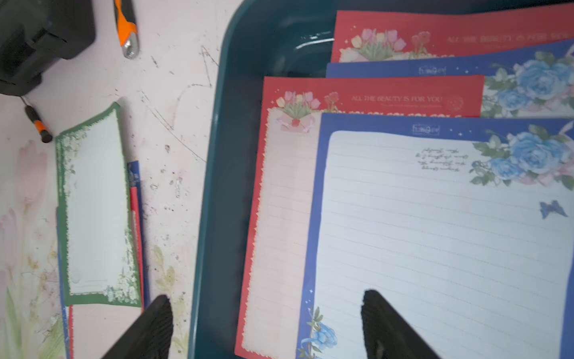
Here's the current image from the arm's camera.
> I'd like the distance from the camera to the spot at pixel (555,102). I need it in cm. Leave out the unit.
17.2
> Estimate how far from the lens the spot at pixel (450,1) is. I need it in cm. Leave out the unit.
18.8
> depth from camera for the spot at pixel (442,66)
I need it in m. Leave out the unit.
0.205
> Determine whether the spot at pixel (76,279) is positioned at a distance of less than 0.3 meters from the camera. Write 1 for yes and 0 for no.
0
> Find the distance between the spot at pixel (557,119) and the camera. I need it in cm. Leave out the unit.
17.2
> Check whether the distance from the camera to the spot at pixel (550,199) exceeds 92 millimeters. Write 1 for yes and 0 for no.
1
